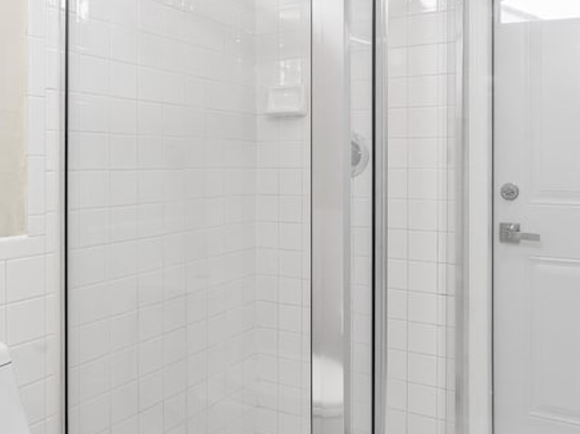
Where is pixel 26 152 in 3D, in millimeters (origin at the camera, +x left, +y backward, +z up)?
(637, -1307, 157)

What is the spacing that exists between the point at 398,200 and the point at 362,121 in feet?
0.90

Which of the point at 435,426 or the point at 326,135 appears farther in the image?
the point at 435,426

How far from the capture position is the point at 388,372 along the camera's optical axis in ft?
3.97

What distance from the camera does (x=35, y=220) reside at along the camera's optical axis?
52.6 inches

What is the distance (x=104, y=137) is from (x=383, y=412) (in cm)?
92

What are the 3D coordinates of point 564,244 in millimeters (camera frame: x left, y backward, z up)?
(-634, -1218, -63)

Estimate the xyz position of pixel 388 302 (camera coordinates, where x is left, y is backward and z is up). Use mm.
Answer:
(-224, -1209, -194)

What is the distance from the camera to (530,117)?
123cm

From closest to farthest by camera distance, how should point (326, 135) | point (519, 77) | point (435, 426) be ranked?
1. point (326, 135)
2. point (519, 77)
3. point (435, 426)

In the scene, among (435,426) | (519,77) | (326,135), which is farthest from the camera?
(435,426)

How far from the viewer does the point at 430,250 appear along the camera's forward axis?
1460mm

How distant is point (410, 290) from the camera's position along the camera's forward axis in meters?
1.39

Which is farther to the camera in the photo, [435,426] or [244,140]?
[435,426]

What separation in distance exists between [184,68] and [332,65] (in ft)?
1.25

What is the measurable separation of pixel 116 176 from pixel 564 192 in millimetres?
1053

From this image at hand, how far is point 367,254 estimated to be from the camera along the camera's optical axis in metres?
1.08

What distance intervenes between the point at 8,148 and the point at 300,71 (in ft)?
2.39

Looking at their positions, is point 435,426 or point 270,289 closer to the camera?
point 270,289

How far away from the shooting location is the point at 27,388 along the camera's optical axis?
133 cm

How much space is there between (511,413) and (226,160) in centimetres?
95

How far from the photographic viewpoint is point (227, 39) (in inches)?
44.0

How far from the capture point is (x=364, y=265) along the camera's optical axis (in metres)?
1.07
